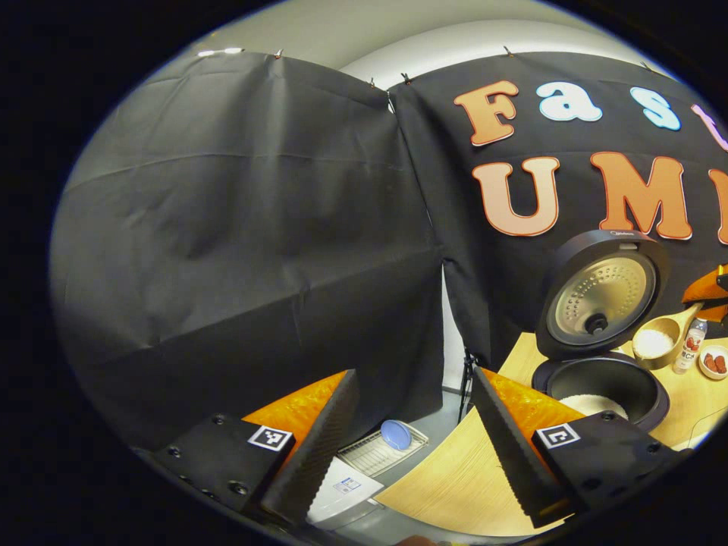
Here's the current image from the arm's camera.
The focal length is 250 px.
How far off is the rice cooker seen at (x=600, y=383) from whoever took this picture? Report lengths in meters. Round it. approx. 0.24 m
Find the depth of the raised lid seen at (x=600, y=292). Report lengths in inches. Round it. approx. 9 in
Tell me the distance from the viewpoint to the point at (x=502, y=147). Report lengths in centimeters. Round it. approx. 69 cm
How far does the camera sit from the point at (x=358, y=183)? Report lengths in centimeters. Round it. approx. 75 cm
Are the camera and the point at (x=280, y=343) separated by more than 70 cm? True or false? false
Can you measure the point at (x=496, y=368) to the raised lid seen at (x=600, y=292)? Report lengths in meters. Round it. approx. 1.01 m
